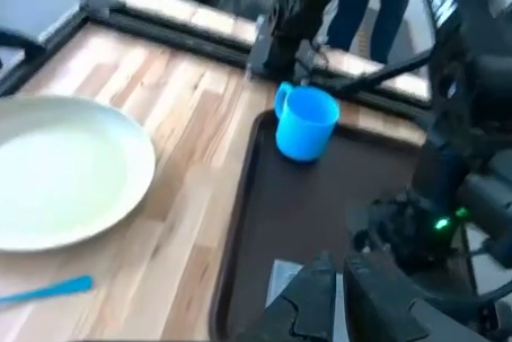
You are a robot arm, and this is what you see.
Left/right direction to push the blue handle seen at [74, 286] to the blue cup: right.
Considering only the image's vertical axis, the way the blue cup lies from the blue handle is up.
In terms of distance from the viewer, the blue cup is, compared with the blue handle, farther.
